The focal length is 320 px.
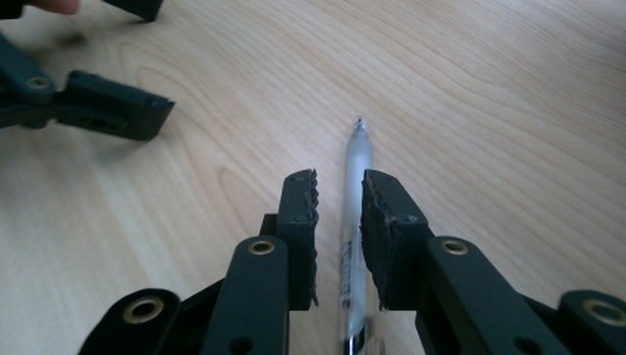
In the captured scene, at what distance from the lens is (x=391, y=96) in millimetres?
157

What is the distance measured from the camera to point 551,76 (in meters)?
0.158

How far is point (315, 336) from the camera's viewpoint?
0.353ft

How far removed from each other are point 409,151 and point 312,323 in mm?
81

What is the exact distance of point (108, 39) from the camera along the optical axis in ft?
0.640

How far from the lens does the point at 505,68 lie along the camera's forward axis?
0.532ft

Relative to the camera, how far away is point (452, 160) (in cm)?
13.8

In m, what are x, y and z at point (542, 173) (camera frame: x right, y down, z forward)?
(0.095, -0.001, 0.132)

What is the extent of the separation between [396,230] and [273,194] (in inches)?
2.80

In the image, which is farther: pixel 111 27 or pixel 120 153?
pixel 111 27

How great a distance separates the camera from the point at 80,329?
113 millimetres

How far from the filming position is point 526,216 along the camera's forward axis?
0.405 feet

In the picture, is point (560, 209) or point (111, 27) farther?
point (111, 27)

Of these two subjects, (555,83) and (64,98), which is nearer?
(64,98)

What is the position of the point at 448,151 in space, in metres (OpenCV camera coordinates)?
(0.059, -0.011, 0.140)

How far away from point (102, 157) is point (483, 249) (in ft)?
0.555

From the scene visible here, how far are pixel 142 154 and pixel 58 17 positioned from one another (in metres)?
0.140

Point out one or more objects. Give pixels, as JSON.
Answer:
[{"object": "pen", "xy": [356, 215]}]
